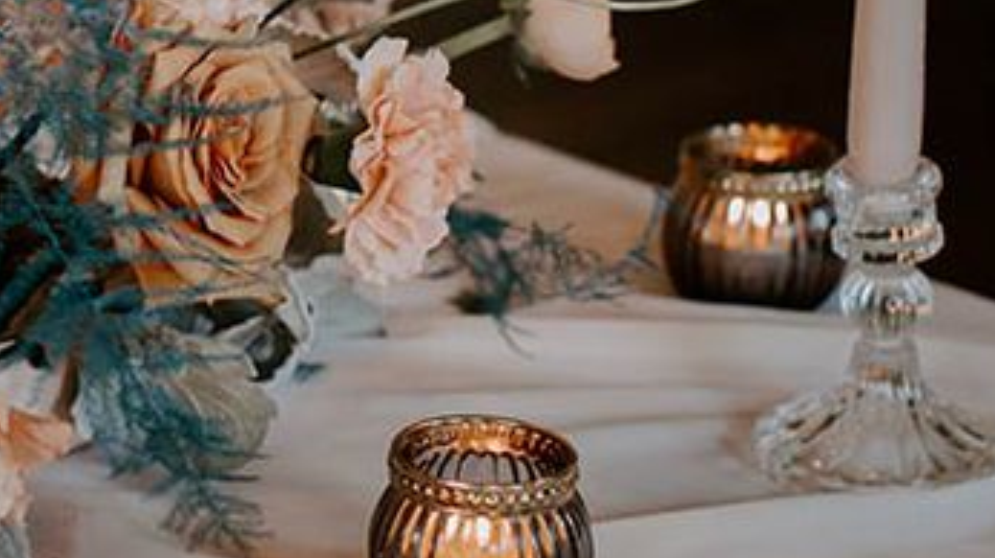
Q1. How far back from the lens is the glass candlestick holder near <881, 360>? Answer in a sentence.
A1. Its depth is about 164 centimetres.

Q2. How far into the scene is the surface at <671, 372>, counting from the camera? Answer in a sentence.
A2. It's about 171 centimetres away.

Q3. What's the depth to the surface at <731, 519>? Tell me briefly.
A3. Maybe 159 centimetres.

Q4. Give the depth of the surface at <915, 478> relative to the camera. Answer in a sentence.
A4. The depth is 162 centimetres.

Q5. How far is the surface at <858, 427> from me, looking through this camera? Tell me briefly.
A5. Close to 163 centimetres.

Q6. What distance is there between the surface at <915, 478> and the glass candlestick holder near <881, 360>? Tell me briefly.
A6. Roughly 4 centimetres in a straight line.

